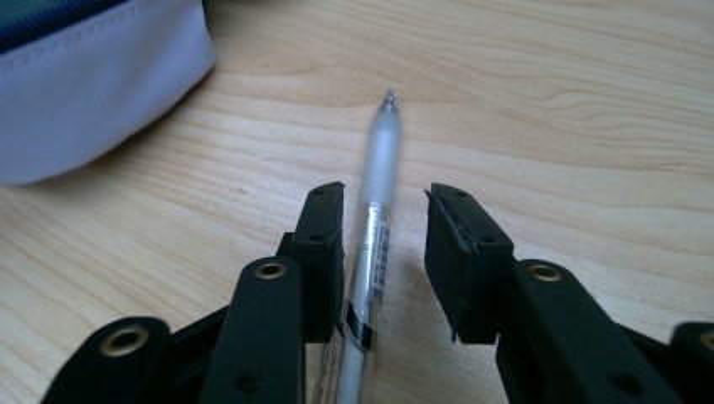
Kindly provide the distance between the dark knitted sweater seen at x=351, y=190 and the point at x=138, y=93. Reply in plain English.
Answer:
I can't spot any dark knitted sweater.
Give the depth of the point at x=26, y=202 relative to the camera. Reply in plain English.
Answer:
The depth is 0.126 m.
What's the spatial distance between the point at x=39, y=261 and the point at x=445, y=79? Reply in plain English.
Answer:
Just about 0.161 m.
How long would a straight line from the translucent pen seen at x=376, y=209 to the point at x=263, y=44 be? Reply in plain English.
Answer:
Just about 0.106 m.
